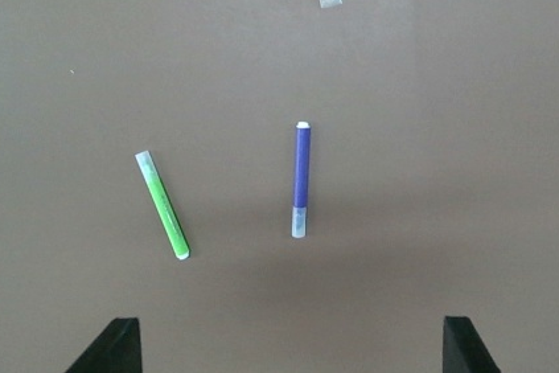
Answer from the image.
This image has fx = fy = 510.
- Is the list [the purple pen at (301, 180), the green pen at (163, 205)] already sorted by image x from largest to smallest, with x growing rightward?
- yes
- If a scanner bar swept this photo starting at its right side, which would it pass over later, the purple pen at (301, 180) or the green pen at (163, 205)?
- the green pen
